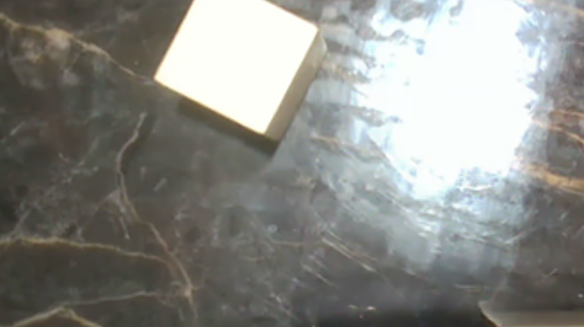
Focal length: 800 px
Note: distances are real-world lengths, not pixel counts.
Between point [143, 100] and point [162, 263], the distance is 4.6 centimetres.
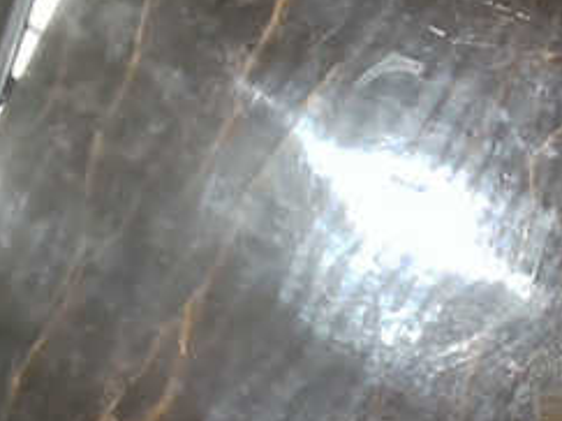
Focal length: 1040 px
Between point [359, 336] and point [553, 345], the distance is 6.5 centimetres.
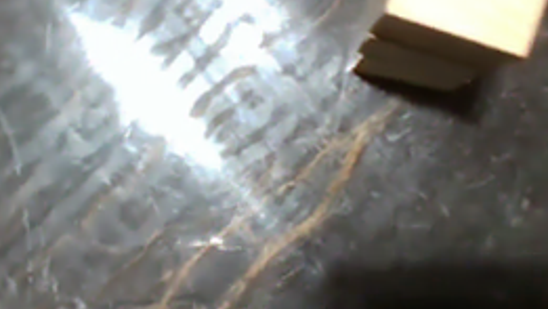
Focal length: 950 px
Between point [259, 192] and point [378, 127], the distance is 4.1 centimetres.
